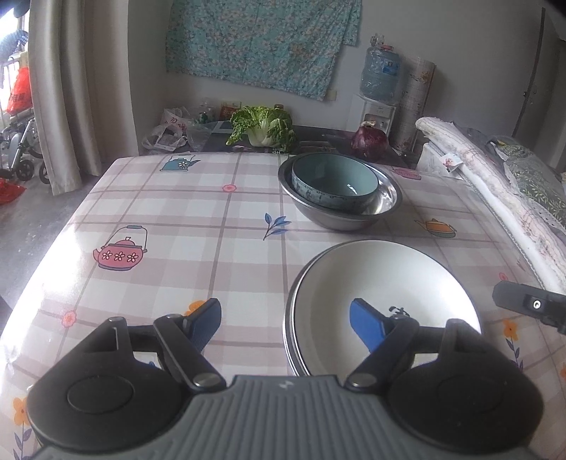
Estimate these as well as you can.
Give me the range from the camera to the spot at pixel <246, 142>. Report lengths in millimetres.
615 millimetres
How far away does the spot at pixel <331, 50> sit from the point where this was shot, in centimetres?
150.9 centimetres
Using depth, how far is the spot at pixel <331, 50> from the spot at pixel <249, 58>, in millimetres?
585 millimetres
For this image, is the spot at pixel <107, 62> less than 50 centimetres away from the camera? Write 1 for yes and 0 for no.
0
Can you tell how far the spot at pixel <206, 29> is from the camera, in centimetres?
133.0 centimetres
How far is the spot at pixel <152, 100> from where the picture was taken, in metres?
1.434 metres
